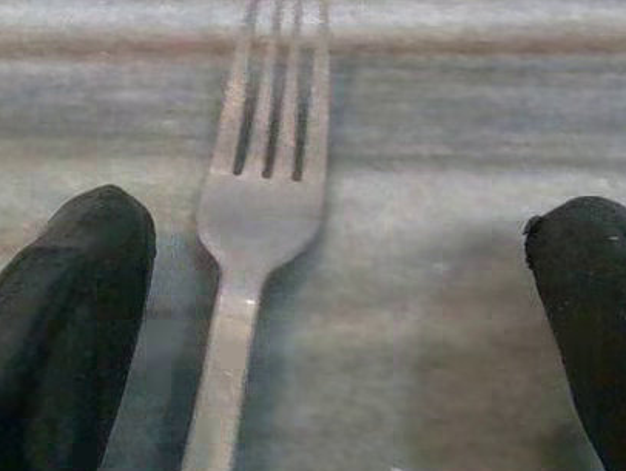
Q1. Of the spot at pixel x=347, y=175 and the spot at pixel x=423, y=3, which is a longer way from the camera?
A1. It's the spot at pixel x=423, y=3.

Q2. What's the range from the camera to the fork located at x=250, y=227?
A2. Estimated at 4.3 inches.

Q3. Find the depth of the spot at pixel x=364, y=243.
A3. Approximately 4.3 inches.

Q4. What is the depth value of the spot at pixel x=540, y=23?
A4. I'd say 5.8 inches.

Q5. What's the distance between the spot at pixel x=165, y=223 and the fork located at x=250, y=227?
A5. It's about 0.6 inches.

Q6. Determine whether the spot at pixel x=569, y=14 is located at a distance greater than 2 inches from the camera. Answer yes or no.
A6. yes

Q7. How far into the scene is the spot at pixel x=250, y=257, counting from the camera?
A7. Looks like 4.2 inches.

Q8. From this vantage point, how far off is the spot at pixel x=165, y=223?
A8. The depth is 4.3 inches.

